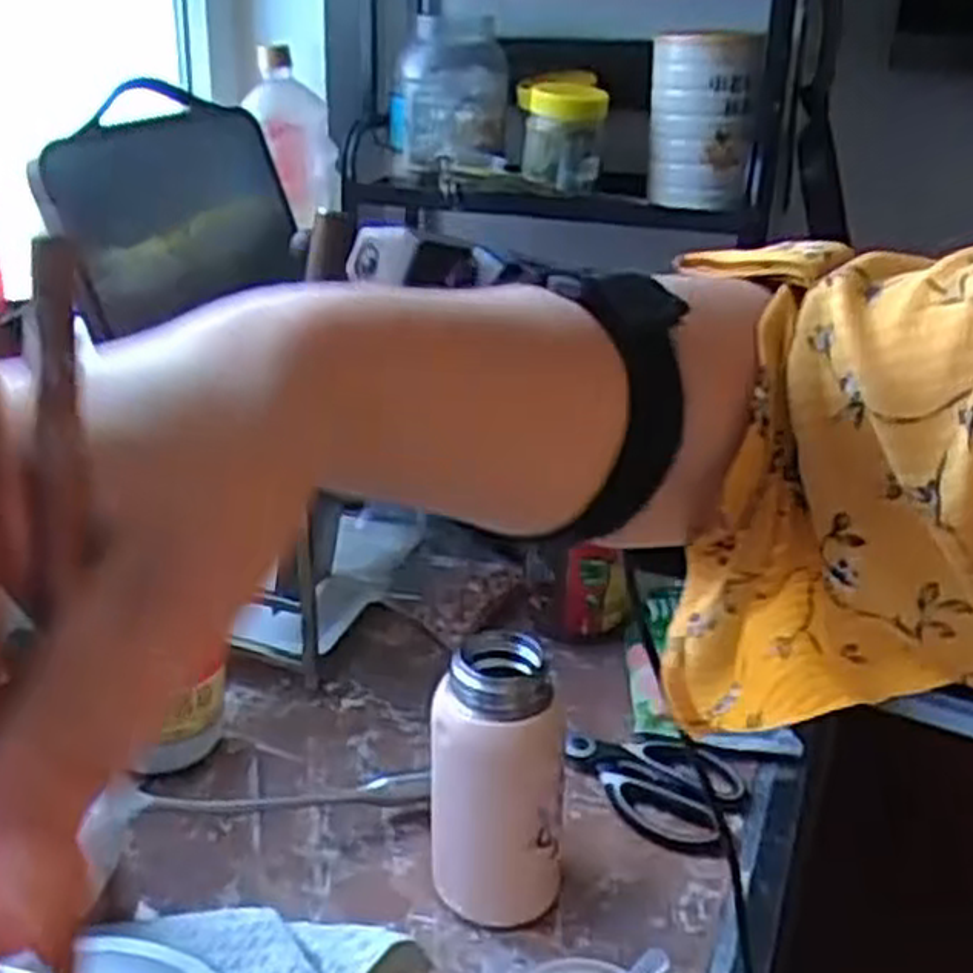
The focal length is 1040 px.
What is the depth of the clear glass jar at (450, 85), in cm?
99.8
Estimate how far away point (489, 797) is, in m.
0.592
